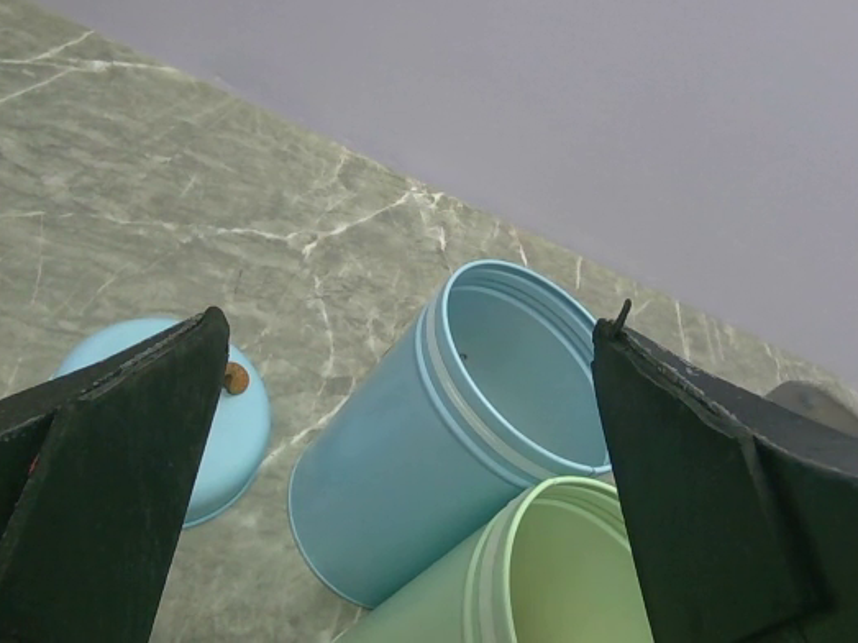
What's the distance between the gripper's fingertips and the blue container located at <476, 409>? Use cm. -> About 10.1 cm
What's the fingertip-to-target distance if the target is the blue lid? Use cm. -> About 20.7 cm
